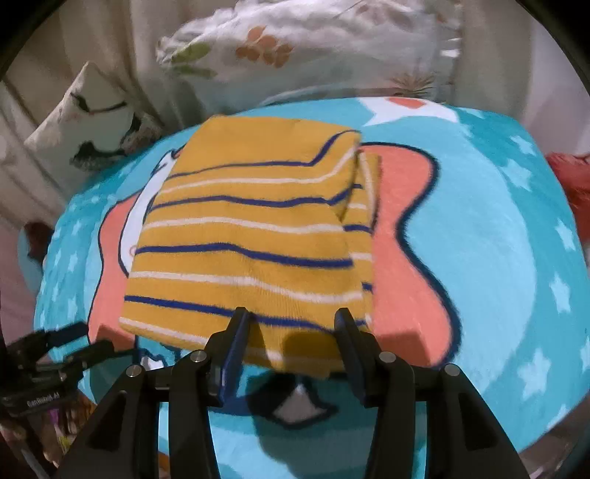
From the viewpoint of this photo, the point at 406,117 is 0.235 metres away.
The point at 457,181 and the point at 167,373 differ in depth, and the closer of them is the point at 167,373.
Looking through the camera, the point at 139,348 is about 0.186 metres away.
Between the point at 295,381 and the point at 167,373, the distance is 0.108 metres.
In camera coordinates, the point at 295,381 has a depth of 0.148 metres.
The distance from the camera to the point at 426,115 is 0.229 metres.
The point at 412,319 is at a depth of 0.147 metres.
